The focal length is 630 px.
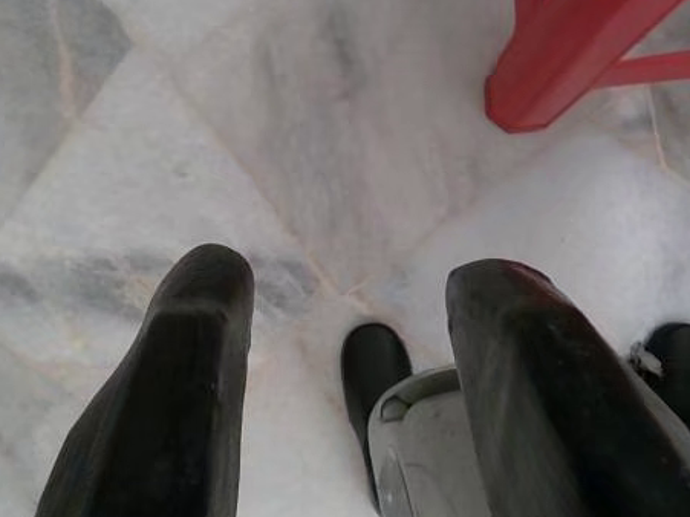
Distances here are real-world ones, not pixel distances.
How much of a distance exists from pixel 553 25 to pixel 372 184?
0.776 feet

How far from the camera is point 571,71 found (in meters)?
0.52

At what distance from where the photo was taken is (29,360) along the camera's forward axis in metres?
0.65

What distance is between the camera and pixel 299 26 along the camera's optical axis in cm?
66.9

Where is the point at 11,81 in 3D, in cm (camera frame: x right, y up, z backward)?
(-37.6, 19.9, -66.9)

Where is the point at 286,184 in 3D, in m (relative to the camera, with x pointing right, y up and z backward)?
(-0.064, 0.079, -0.658)

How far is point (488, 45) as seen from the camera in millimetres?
664

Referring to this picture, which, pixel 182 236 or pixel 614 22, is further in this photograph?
pixel 182 236

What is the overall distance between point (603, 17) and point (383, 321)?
1.124 ft

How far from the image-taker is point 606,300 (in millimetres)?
652

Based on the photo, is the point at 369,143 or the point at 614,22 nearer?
the point at 614,22

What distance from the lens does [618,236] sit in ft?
2.15

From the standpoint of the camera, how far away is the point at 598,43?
474mm

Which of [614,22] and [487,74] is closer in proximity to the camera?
[614,22]

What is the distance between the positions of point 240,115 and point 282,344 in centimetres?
24.9

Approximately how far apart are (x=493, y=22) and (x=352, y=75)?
160 mm

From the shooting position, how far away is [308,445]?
64.1cm

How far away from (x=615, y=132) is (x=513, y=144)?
10.7 centimetres

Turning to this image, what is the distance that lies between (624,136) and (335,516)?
0.49m

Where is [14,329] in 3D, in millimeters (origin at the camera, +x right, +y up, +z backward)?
(-360, -78, -653)

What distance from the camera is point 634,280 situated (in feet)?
2.14
